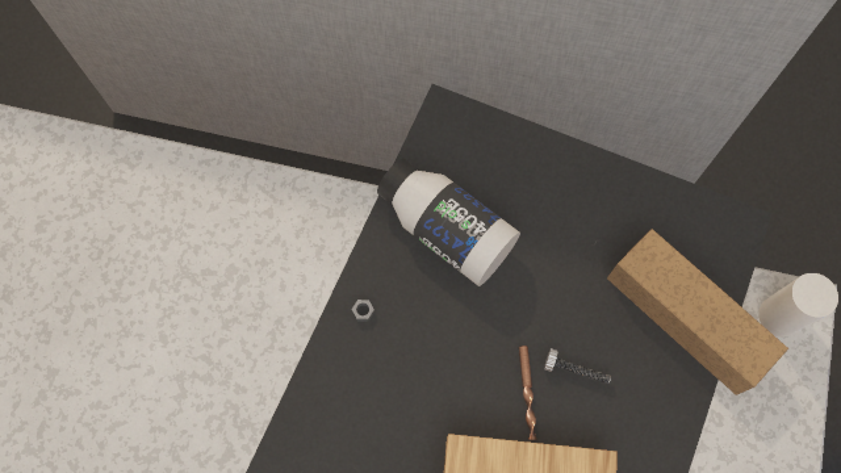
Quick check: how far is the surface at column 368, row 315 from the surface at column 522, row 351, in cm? 10 centimetres.
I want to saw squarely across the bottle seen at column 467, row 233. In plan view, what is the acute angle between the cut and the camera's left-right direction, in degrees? 50°.
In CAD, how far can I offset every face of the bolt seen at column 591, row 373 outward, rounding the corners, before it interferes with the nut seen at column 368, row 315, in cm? 12 centimetres.
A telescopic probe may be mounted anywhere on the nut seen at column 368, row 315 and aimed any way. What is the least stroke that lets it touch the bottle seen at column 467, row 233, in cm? 5 centimetres.
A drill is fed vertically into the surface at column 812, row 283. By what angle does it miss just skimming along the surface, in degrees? 90°.
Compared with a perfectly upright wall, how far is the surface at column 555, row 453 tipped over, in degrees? 90°.
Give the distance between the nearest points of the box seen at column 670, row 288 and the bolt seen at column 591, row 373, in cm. 5 centimetres.
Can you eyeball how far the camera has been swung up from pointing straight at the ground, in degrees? 19°.
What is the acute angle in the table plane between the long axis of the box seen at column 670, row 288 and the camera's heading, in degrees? 44°.
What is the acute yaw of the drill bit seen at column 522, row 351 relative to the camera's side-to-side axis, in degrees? 86°.
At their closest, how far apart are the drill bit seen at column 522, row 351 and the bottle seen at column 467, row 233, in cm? 5 centimetres.
